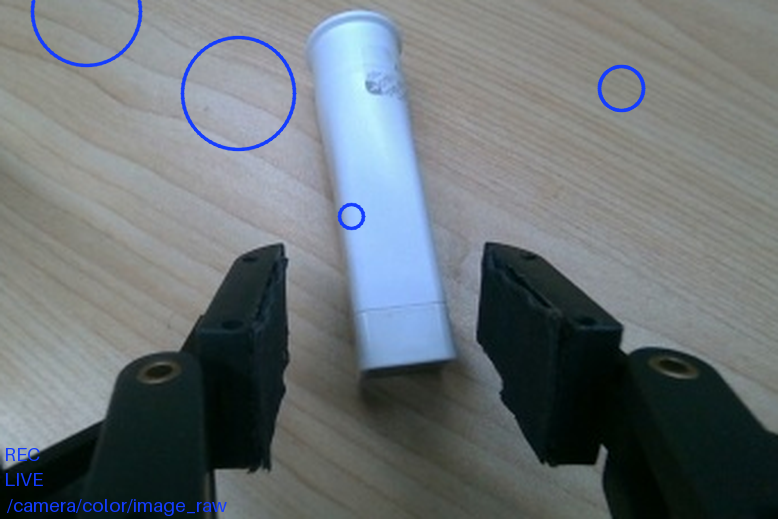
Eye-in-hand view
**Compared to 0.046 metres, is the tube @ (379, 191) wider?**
no

